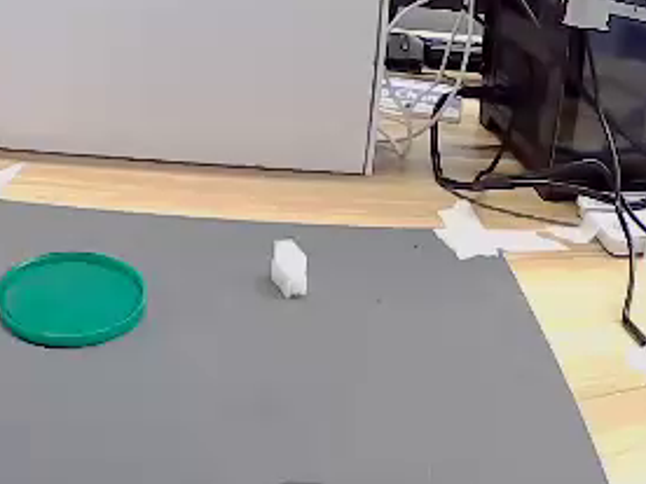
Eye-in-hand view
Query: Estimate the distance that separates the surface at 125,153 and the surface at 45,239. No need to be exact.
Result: 6 in
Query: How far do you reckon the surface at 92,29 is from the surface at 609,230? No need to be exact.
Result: 17 in
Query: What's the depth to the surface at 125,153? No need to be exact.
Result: 21 in
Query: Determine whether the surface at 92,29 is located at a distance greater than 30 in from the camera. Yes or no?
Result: No
